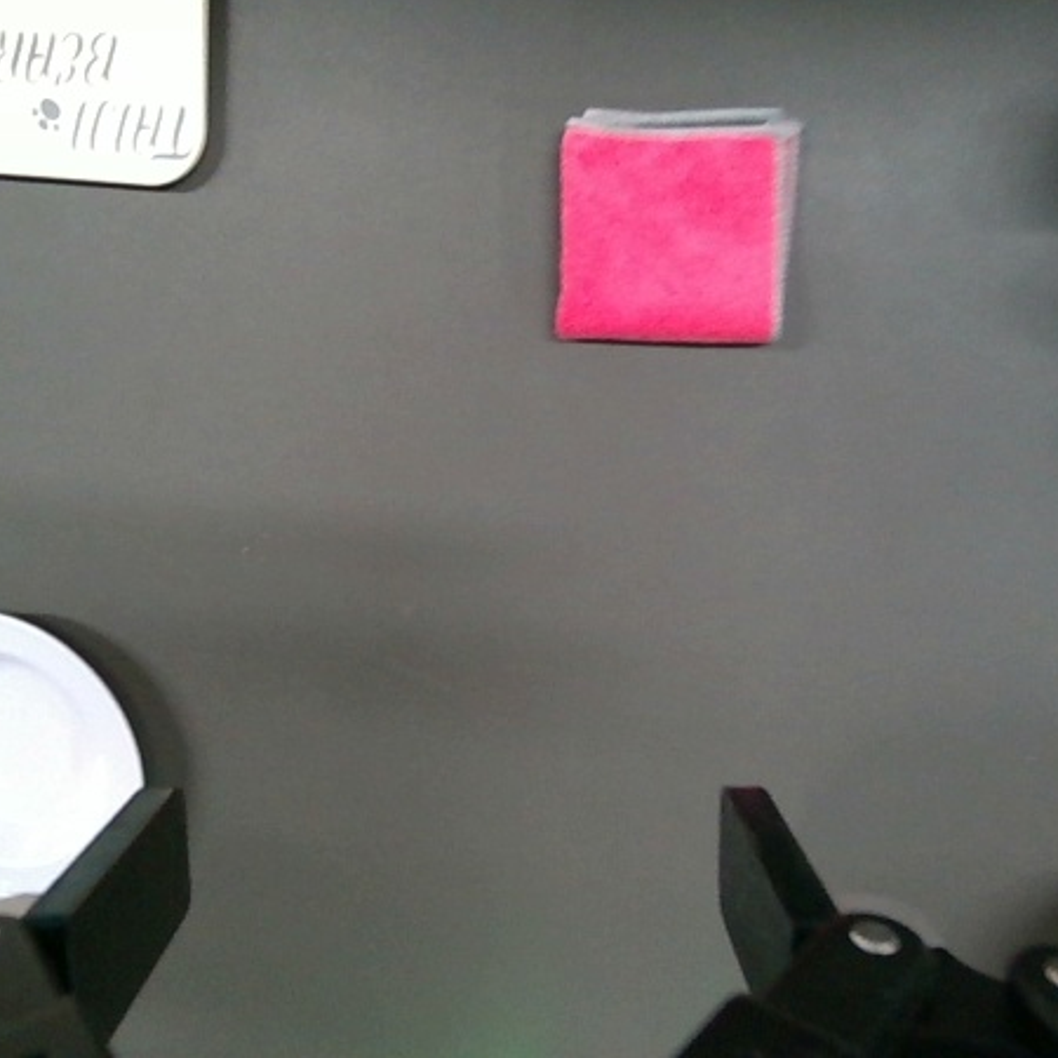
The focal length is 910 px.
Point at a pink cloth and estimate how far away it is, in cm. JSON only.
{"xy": [673, 212], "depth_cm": 48.2}
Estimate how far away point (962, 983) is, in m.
0.102
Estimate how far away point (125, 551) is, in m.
0.602
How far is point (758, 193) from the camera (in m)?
0.472
